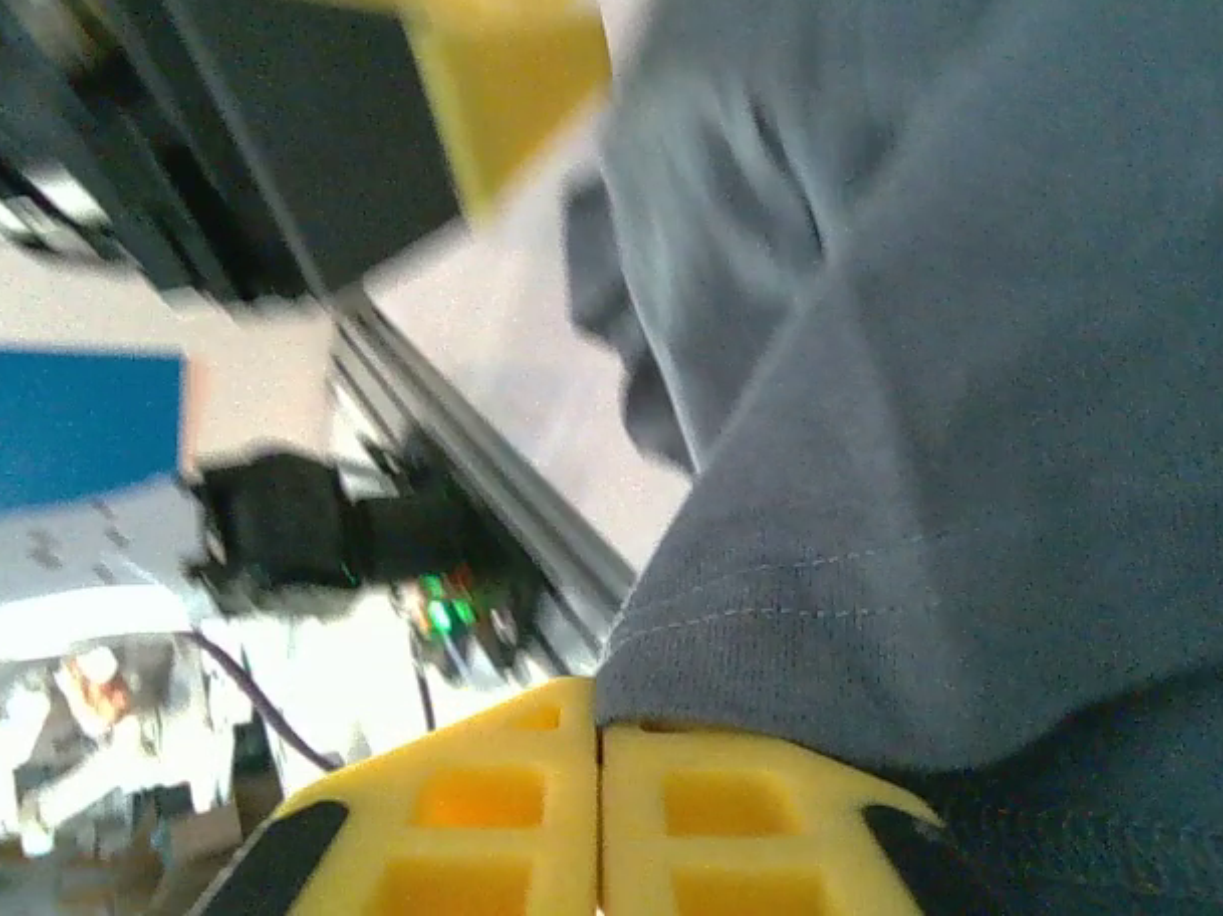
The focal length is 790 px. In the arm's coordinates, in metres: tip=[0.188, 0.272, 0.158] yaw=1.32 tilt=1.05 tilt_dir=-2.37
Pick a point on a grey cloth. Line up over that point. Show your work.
Grey cloth: pixel (910, 213)
Spot straight below the gripper: (1141, 585)
Offset right in the picture: about -0.018 m
Offset up in the picture: about 0.077 m
Picture right, in the arm's axes = (cos(yaw), sin(yaw)) = (cos(1.32), sin(1.32)) = (0.248, 0.969)
Picture up, in the arm's axes = (-sin(yaw), cos(yaw)) = (-0.969, 0.248)
Move = offset right * picture right + offset up * picture up = -0.018 * (0.248, 0.969) + 0.077 * (-0.969, 0.248) = (-0.079, 0.002) m
New position = tip + move = (0.188, 0.272) + (-0.079, 0.002) = (0.109, 0.274) m
Distance to move = sqrt((-0.079)^2 + 0.002^2) = 0.079 m
Lined up before the move (within 0.02 m)? 0.079 >= 0.02, so no
